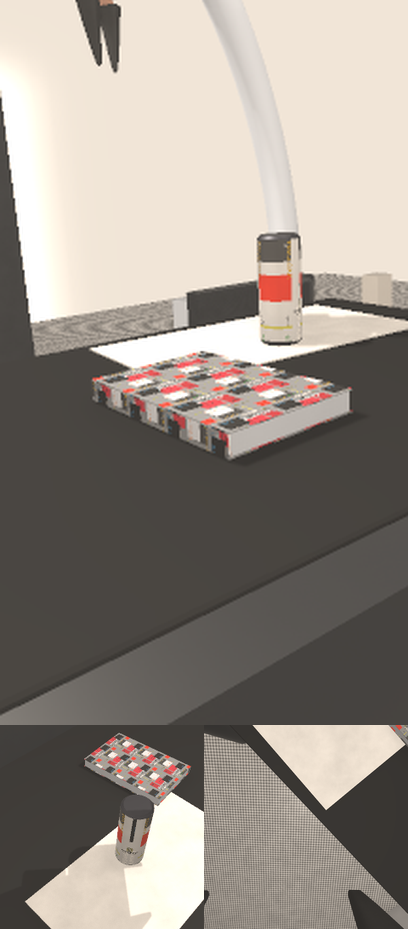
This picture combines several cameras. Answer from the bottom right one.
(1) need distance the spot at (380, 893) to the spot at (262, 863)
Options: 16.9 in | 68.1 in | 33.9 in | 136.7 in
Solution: 33.9 in
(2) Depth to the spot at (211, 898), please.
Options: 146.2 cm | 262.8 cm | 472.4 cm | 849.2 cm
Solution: 146.2 cm
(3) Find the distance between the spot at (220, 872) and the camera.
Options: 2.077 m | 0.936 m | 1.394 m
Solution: 1.394 m
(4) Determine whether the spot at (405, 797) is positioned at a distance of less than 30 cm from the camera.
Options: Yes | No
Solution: No
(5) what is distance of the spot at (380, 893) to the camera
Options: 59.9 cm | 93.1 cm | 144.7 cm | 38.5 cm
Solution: 144.7 cm
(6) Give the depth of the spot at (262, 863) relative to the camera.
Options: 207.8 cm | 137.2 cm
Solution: 137.2 cm
